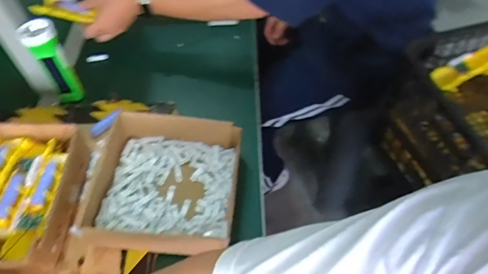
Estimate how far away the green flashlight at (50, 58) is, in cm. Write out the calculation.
Endpoints: (30, 19), (72, 103)
Physical span: about 17.1 cm
Span in the image = sqrt((72 - 30)^2 + (103 - 19)^2) = 94 px
Focal length: about 390 px
Distance = focal length * physical span / span in the image = 390 * 17.1 / 94 = 70.9 cm
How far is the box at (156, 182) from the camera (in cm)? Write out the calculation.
Endpoints: (85, 183), (236, 182)
Physical span: about 23.6 cm
Span in the image = sqrt((236 - 85)^2 + (183 - 182)^2) = 151 px
Distance = focal length * physical span / span in the image = 390 * 23.6 / 151 = 61.0 cm
